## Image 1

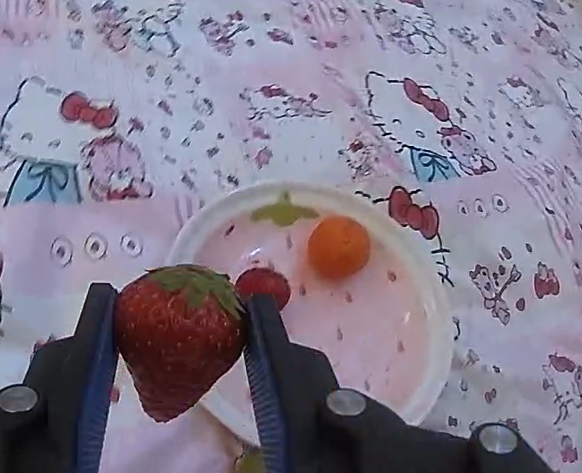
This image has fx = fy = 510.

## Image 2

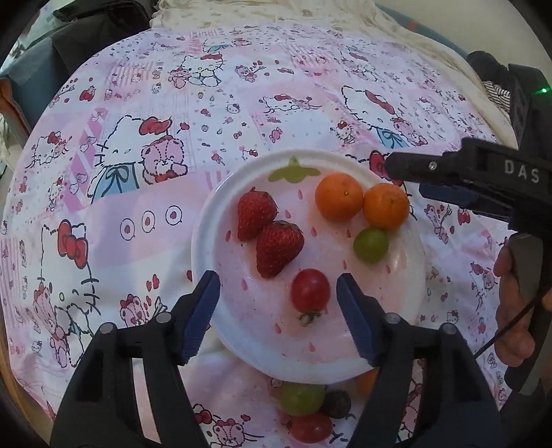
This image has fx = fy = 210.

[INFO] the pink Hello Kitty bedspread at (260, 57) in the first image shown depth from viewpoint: 0.48m
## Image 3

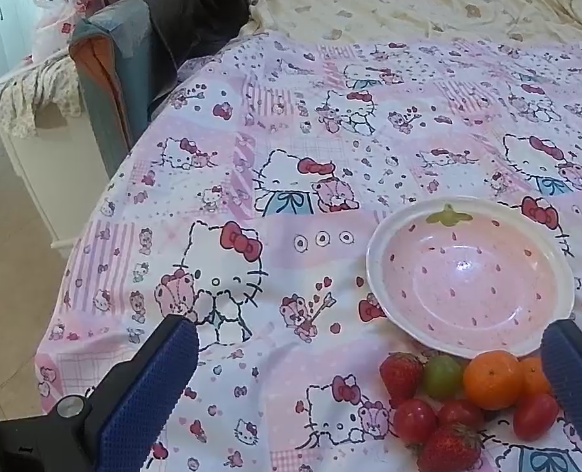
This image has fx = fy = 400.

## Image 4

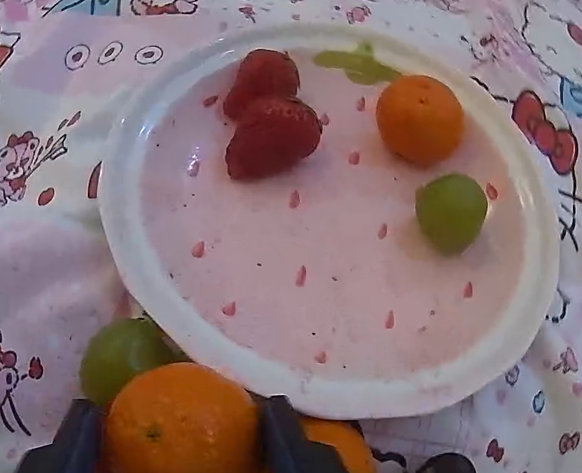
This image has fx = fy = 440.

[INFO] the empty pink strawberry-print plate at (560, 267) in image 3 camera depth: 0.33m
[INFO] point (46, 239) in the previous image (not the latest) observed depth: 0.98m
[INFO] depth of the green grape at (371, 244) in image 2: 0.16m
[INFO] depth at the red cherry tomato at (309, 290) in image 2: 0.14m
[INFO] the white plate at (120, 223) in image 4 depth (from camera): 0.15m
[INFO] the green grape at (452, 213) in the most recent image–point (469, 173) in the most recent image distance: 0.05m
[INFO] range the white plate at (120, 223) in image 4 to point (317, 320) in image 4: 0.08m
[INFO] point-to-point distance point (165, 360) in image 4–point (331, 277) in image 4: 0.08m
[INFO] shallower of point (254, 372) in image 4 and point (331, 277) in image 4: point (254, 372) in image 4
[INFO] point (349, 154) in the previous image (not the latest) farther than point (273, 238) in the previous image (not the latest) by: 0.13m
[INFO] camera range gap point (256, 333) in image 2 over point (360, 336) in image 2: 0.06m
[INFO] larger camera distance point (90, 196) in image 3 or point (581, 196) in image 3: point (90, 196) in image 3
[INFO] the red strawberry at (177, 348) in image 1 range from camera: 0.10m
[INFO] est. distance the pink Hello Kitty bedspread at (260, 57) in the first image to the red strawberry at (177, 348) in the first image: 0.42m
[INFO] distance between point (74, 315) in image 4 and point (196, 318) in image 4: 0.05m
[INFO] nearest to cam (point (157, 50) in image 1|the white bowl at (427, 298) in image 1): the white bowl at (427, 298) in image 1
